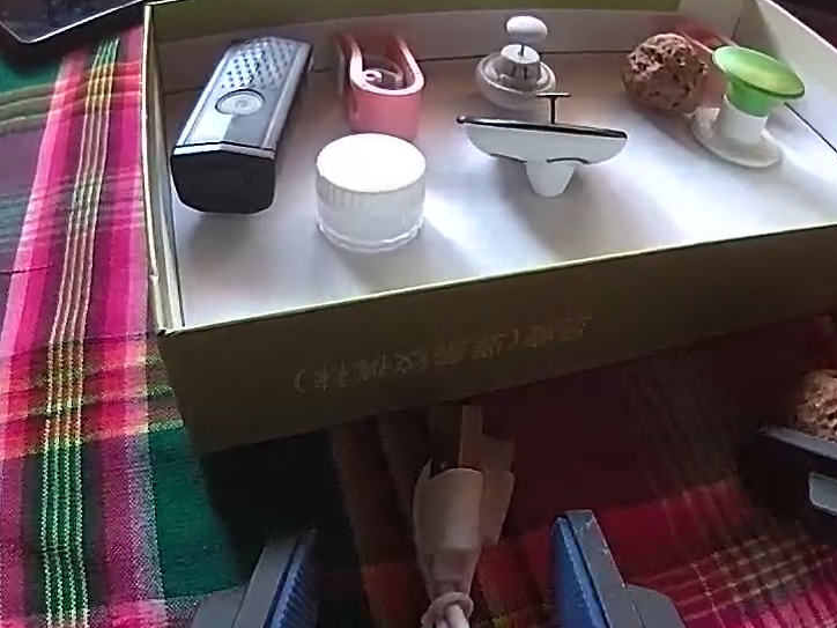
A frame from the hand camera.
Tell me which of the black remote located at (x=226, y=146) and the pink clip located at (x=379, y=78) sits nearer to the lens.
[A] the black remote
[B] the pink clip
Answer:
[A]
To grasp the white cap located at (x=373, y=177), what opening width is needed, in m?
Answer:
0.026 m
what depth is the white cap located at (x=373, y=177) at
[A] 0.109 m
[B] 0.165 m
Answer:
[B]
